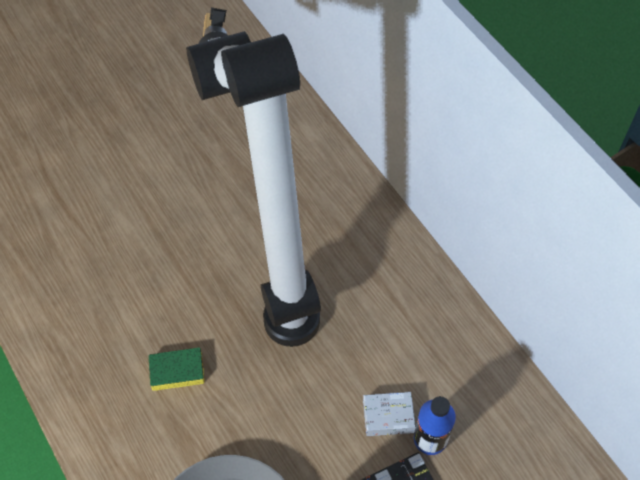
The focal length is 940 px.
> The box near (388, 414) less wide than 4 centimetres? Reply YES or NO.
NO
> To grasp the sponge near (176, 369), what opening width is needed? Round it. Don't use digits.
six centimetres
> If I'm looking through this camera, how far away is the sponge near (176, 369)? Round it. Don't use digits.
one hundred sixty-six centimetres
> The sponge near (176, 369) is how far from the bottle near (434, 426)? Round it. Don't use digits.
forty-seven centimetres
